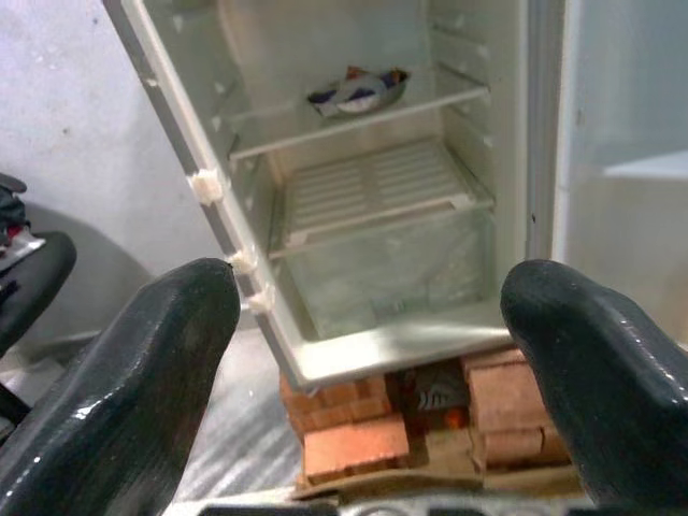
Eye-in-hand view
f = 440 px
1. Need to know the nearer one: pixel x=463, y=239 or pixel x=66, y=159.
Pixel x=463, y=239.
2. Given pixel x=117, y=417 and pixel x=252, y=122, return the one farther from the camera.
Pixel x=252, y=122.
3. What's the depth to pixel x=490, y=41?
Approximately 56.5 cm.
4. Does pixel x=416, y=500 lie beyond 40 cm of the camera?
Yes.
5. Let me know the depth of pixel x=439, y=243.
Approximately 75.6 cm.
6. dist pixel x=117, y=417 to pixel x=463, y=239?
Approximately 73.5 cm.
